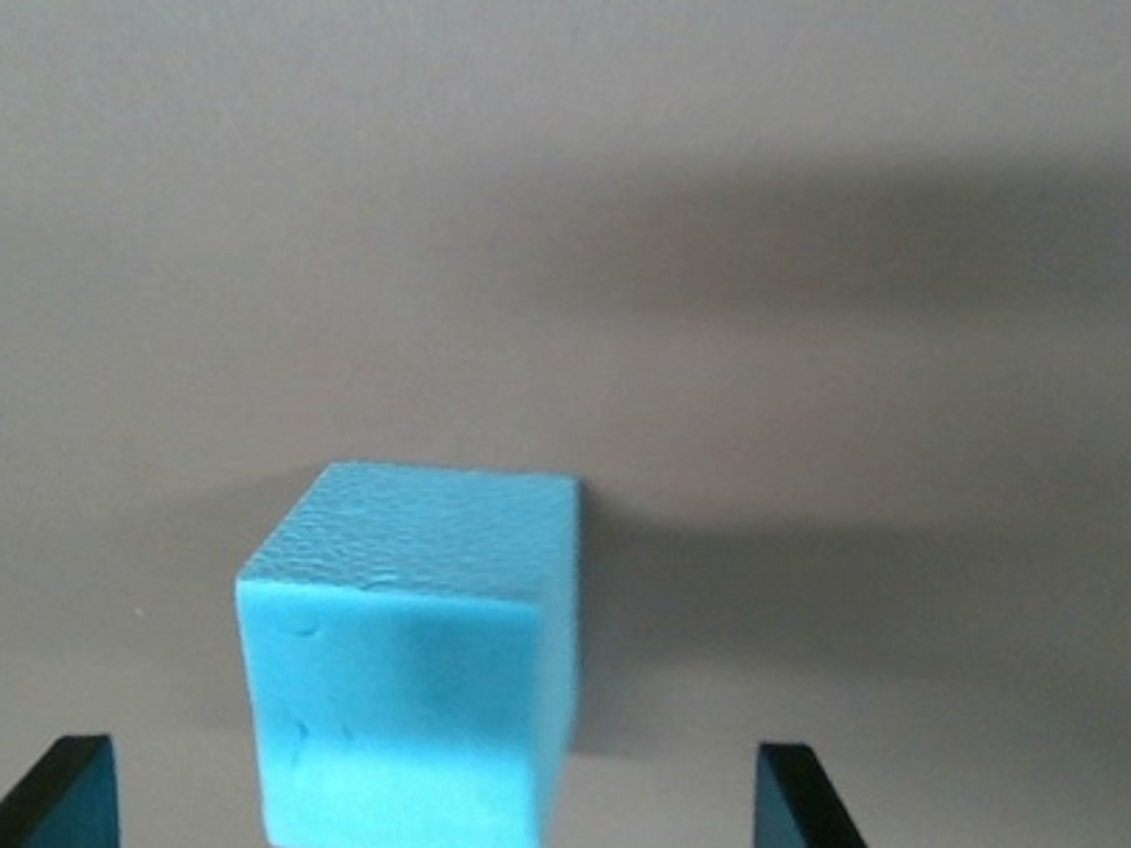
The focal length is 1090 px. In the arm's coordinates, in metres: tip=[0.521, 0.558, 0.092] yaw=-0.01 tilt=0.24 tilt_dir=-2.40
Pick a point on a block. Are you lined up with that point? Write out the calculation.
Block: at (408, 607)
Going straight down, the gripper lands at: (497, 628)
Offset right in the image ≈ -0.017 m
Offset up in the image ≈ 0.003 m
Image right, in the arm's axes = (cos(yaw), sin(yaw)) = (cos(-0.01), sin(-0.01)) = (1.000, -0.010)
Image up, in the arm's axes = (-sin(yaw), cos(yaw)) = (0.010, 1.000)
Move = offset right × image right + offset up × image up = -0.017 × (1.000, -0.010) + 0.003 × (0.010, 1.000) = (-0.017, 0.003) m
New position = tip + move = (0.521, 0.558) + (-0.017, 0.003) = (0.504, 0.561) m
Length of the move = √((-0.017)² + 0.003²) = 0.017 m
Lined up (within 0.02 m)? 0.017 < 0.02, so yes
